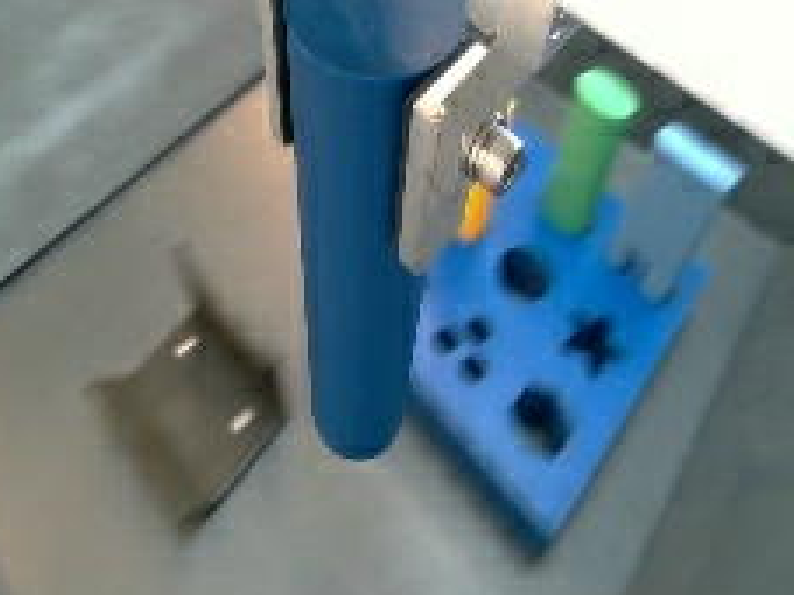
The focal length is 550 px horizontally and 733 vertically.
**Question:** When the thick royal-blue block located at [372, 15] is the comparison point, does the cylinder located at [603, 106] sit closer to the camera or farther from it?
[A] closer
[B] farther
**Answer:** B

**Question:** Is the cylinder located at [603, 106] wider than 100 millimetres across?
[A] No
[B] Yes
**Answer:** A

**Question:** Which horizontal direction in the frame leads the cylinder located at [603, 106] to the thick royal-blue block located at [372, 15]?
[A] right
[B] left
**Answer:** B

